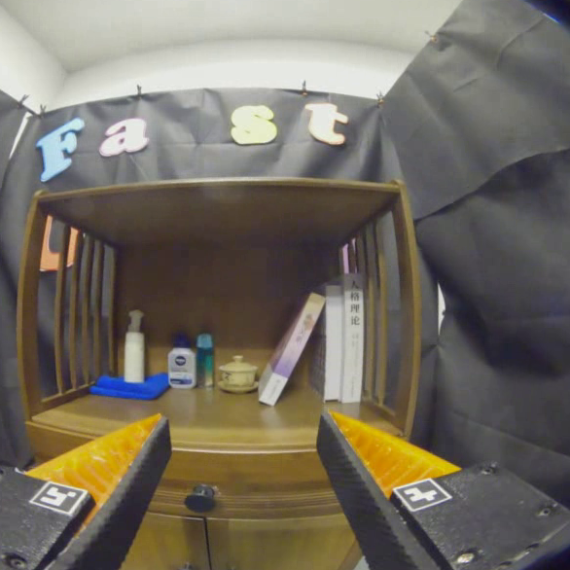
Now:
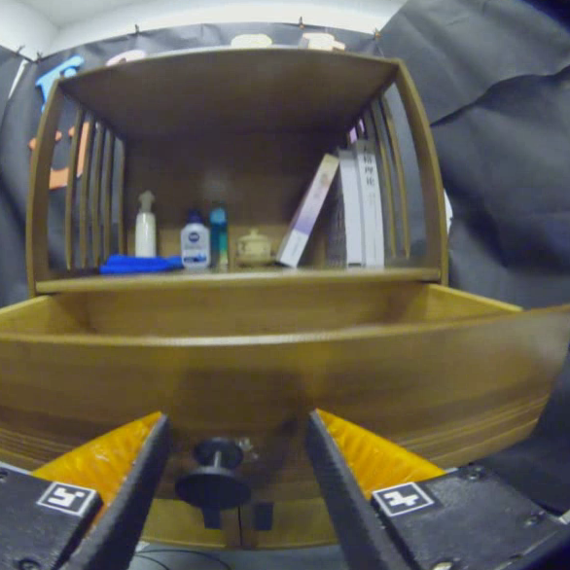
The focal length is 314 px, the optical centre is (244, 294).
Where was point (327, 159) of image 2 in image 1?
[313, 298]
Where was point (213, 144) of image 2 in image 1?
[203, 258]
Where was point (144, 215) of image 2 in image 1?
[133, 334]
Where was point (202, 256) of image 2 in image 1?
[188, 378]
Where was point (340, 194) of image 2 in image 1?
[324, 331]
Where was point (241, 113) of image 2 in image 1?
[231, 233]
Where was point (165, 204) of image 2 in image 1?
[154, 320]
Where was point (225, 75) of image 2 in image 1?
[211, 205]
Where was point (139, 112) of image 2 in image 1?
[126, 228]
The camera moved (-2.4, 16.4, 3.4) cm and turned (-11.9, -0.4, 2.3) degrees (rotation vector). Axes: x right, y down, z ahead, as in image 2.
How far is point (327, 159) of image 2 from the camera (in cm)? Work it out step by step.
Same point in image 1: (313, 298)
Lens distortion: too large to triangulate
Depth ≈ 50.2 cm
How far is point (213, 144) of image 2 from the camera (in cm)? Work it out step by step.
Same point in image 1: (203, 258)
Lens distortion: too large to triangulate
Depth ≈ 65.8 cm
